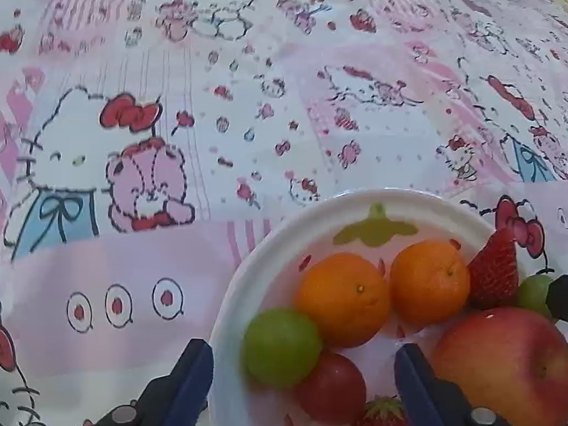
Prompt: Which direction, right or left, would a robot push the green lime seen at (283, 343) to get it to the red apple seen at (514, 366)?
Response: right

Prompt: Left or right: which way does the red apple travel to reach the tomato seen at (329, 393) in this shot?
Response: left

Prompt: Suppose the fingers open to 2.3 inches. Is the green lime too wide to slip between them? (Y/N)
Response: N

